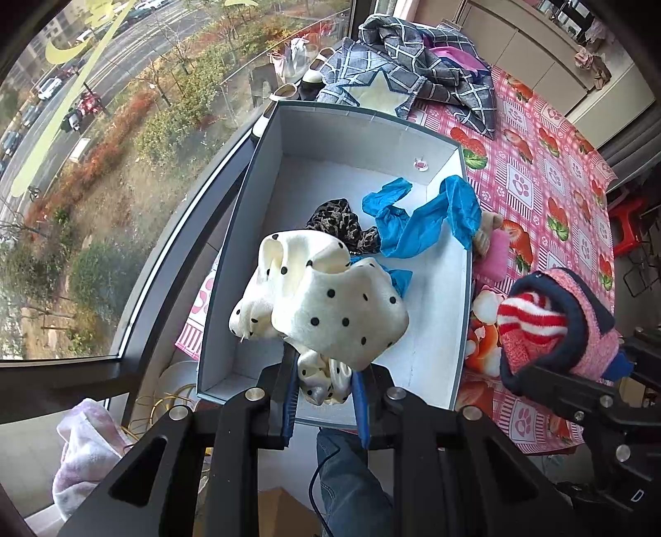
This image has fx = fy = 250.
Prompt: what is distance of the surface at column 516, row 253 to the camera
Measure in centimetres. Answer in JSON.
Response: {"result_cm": 30.5}

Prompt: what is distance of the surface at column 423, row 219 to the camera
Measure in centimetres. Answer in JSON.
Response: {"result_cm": 21.3}

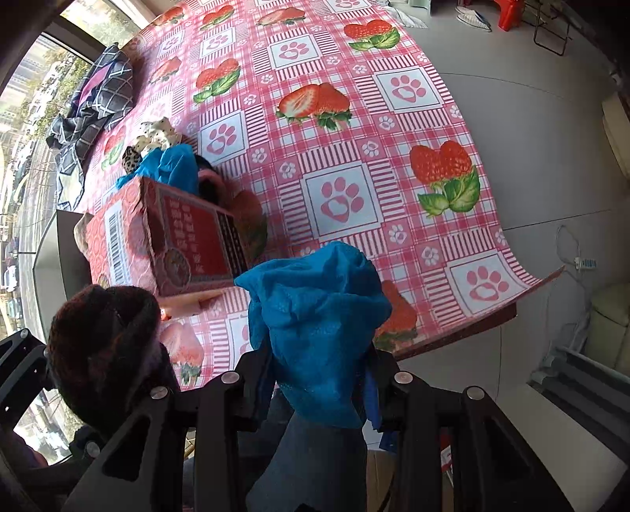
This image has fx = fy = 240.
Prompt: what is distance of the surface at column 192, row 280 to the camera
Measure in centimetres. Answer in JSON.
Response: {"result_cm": 15.1}

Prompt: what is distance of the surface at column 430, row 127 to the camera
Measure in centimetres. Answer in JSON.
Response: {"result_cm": 23.7}

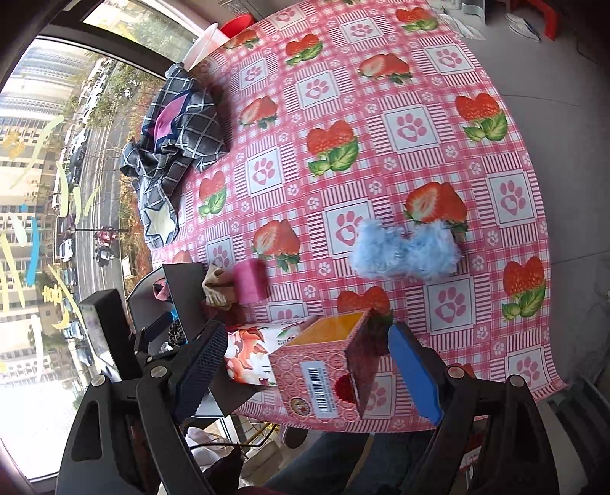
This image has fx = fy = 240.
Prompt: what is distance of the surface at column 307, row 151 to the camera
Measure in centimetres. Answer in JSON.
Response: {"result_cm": 33.3}

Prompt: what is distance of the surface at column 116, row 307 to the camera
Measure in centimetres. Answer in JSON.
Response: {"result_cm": 13.3}

